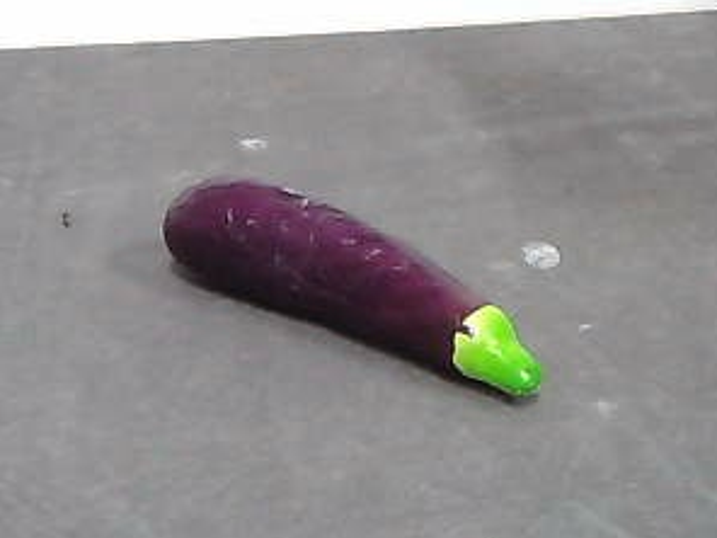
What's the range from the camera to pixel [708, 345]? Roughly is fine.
16 inches.
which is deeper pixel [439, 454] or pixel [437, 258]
Pixel [437, 258].
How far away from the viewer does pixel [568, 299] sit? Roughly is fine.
17 inches.
